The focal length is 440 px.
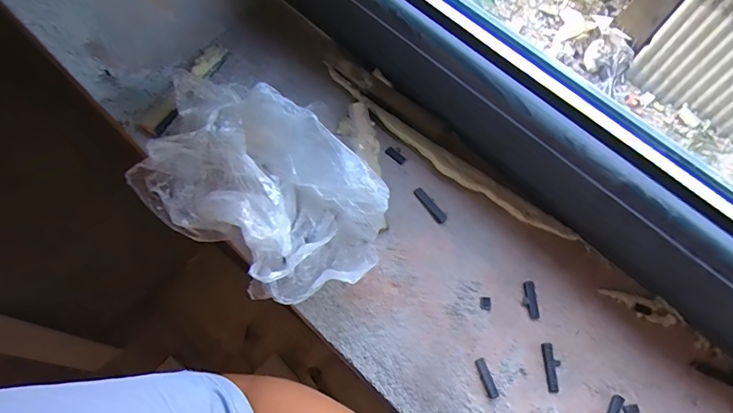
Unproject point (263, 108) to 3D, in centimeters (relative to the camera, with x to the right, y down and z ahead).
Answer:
(-9.2, -8.7, 39.4)

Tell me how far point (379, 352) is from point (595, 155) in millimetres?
240

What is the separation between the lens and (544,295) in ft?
1.32

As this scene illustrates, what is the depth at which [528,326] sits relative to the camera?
391 millimetres

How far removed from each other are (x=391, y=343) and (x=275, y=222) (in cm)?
15.3

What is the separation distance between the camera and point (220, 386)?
0.30 metres

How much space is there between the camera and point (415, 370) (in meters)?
0.38

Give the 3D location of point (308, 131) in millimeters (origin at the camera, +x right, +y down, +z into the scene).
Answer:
(-52, -67, 394)

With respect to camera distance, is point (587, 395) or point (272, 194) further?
point (587, 395)

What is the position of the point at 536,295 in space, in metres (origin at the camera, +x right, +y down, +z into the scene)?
(0.155, 0.081, 0.400)

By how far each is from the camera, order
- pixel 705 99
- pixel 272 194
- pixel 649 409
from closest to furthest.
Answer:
pixel 272 194 < pixel 649 409 < pixel 705 99

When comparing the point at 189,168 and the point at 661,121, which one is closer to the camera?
the point at 189,168

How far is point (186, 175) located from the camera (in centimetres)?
41.7

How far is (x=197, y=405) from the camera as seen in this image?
0.27 m

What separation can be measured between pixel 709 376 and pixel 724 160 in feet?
8.27

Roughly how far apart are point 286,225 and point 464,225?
0.587 ft

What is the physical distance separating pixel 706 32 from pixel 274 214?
2633mm

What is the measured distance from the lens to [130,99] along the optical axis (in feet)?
1.61

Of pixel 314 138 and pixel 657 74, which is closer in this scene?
pixel 314 138

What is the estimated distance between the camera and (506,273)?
0.41m

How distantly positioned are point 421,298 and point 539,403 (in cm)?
13.0

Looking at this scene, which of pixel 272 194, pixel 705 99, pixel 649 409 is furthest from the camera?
pixel 705 99

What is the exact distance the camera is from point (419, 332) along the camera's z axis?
0.39 m
